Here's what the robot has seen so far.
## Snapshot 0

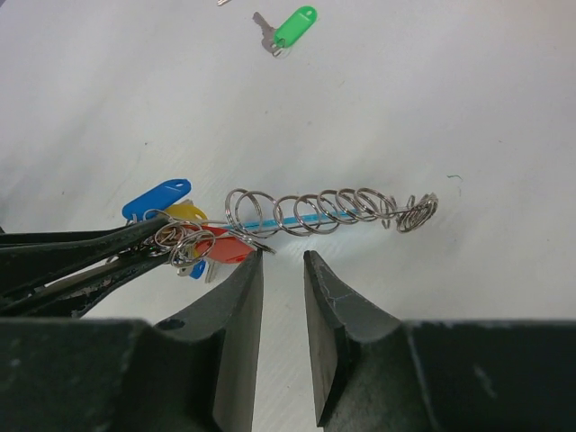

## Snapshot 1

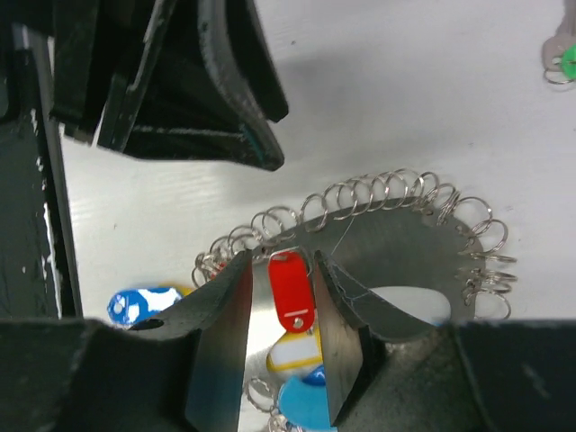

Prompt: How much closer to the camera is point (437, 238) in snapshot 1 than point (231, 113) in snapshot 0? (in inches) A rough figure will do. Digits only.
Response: 5

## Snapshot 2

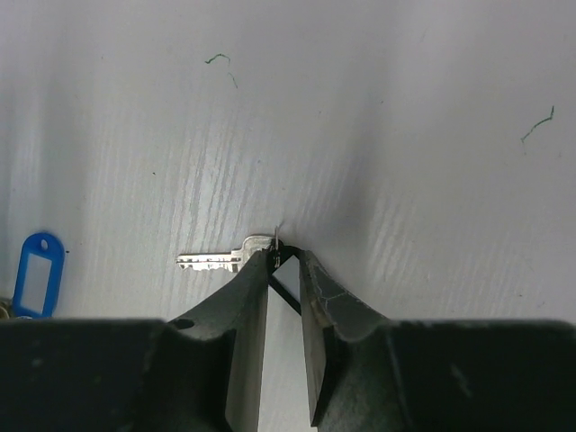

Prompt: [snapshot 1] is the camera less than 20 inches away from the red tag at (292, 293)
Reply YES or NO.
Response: YES

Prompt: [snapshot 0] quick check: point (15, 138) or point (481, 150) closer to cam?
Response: point (481, 150)

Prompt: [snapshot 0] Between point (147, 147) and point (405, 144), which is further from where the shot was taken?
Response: point (147, 147)

